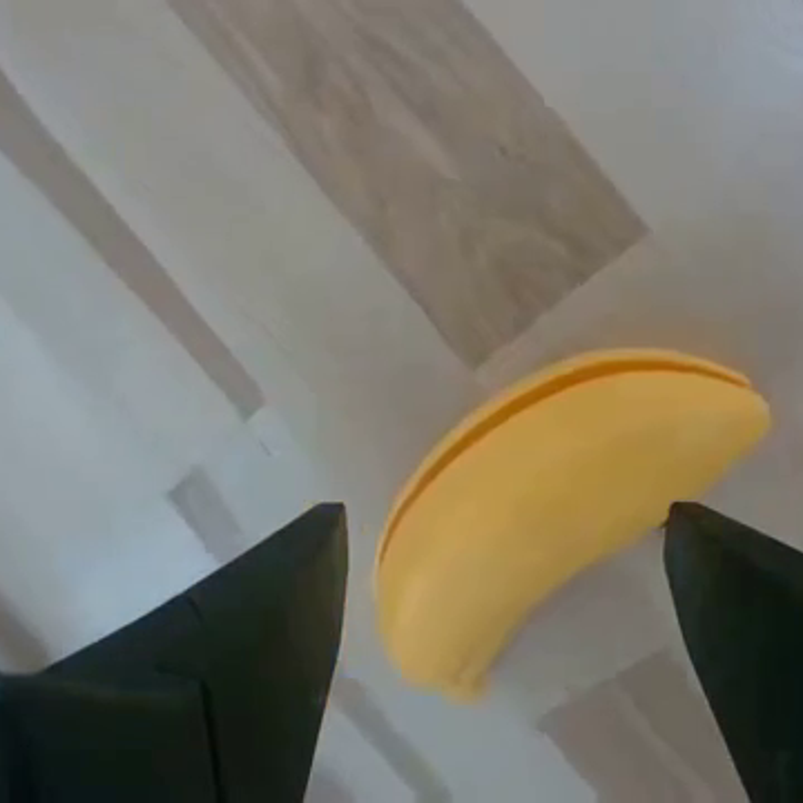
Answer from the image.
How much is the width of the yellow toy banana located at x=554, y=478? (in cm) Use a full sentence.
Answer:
Edge to edge, the yellow toy banana located at x=554, y=478 spans 3.4 centimetres.
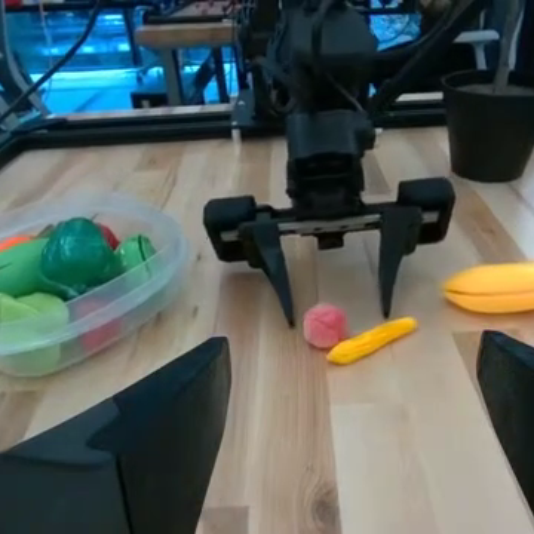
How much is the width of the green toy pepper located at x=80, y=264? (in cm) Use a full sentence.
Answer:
Edge to edge, the green toy pepper located at x=80, y=264 spans 4.7 centimetres.
